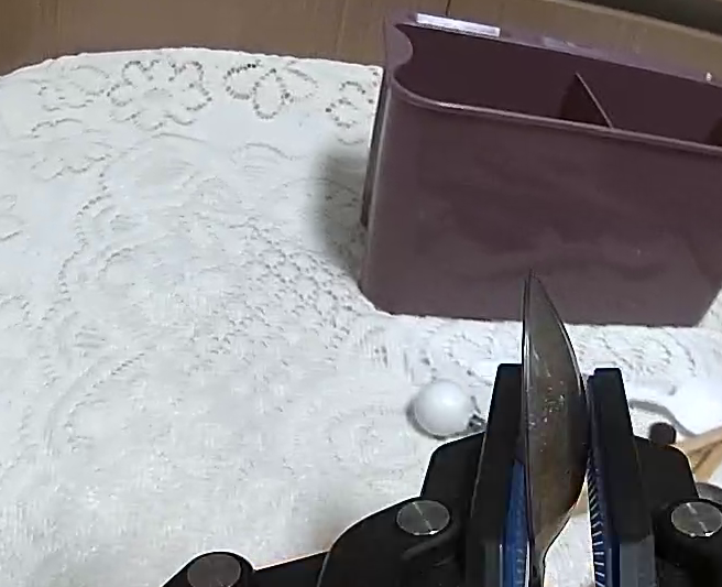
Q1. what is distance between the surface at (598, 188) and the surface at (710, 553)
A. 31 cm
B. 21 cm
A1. B

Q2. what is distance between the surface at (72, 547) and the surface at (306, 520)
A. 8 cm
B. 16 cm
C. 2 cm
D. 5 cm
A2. A

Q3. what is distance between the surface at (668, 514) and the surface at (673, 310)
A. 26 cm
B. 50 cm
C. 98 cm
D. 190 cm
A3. A

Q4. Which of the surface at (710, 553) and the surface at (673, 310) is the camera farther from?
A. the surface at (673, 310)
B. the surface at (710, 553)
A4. A

